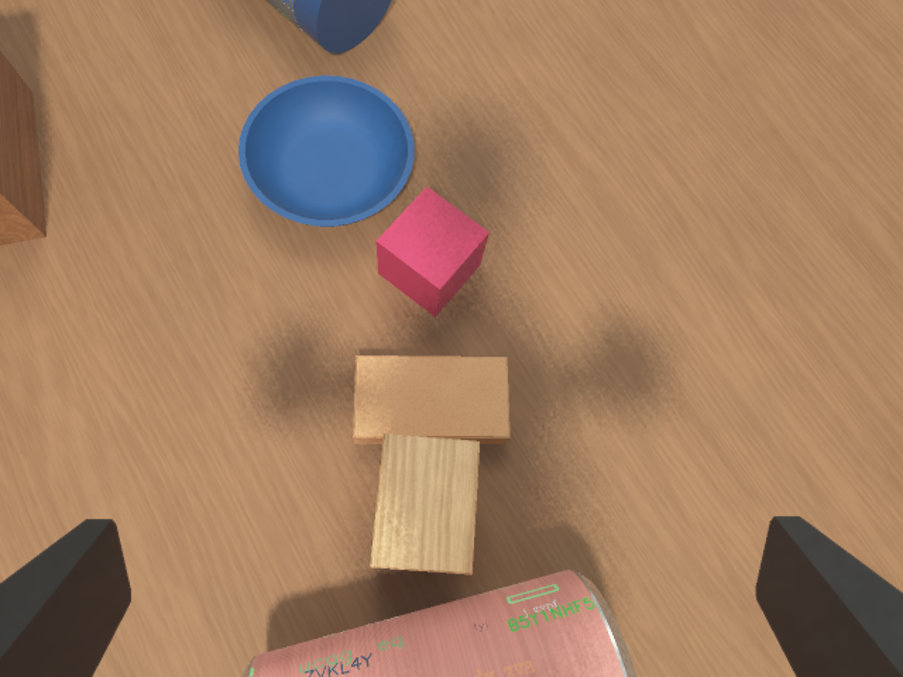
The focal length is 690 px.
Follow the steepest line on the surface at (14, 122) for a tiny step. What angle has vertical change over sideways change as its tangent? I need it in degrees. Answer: 90
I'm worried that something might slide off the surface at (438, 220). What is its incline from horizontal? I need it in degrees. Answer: 0
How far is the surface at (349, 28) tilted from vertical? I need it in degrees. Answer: 0
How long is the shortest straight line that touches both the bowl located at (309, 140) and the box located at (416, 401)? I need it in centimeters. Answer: 5.9
